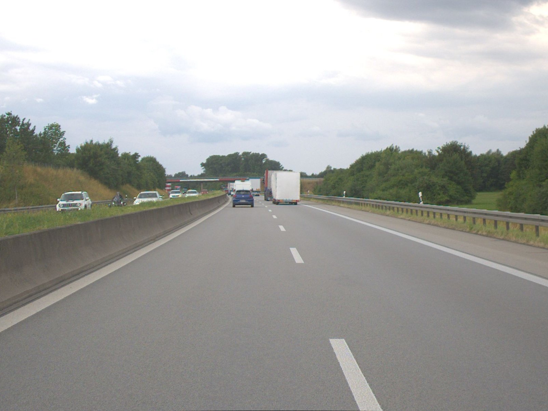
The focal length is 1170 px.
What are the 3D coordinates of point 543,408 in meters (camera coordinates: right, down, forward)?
(1.85, 1.38, 8.05)

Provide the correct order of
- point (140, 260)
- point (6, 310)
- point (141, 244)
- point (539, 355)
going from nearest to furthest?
point (539, 355)
point (6, 310)
point (140, 260)
point (141, 244)

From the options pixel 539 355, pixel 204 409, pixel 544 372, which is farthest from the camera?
pixel 539 355

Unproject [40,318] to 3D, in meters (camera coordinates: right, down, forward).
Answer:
(-2.65, 1.28, 13.33)

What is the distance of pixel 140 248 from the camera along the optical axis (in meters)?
28.1

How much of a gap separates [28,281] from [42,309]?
180 cm

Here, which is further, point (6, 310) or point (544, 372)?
point (6, 310)

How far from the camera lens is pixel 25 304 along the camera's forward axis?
14.8 metres

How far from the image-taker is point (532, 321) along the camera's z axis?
13094mm

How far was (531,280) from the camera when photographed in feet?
61.4

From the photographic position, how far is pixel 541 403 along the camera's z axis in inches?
323

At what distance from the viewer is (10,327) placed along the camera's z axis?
12.6 m

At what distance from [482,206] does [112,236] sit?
21719 millimetres

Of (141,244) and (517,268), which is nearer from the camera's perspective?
(517,268)

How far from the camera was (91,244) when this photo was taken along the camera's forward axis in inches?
869

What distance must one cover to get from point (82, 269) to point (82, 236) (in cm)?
151

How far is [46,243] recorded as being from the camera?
1781 centimetres

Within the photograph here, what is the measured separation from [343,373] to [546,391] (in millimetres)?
1679

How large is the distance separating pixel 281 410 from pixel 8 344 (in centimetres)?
416

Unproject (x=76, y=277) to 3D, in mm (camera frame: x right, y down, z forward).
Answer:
(-3237, 1165, 19214)

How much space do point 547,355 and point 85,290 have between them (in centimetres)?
837

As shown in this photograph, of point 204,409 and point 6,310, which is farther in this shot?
point 6,310

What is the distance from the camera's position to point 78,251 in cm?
2056
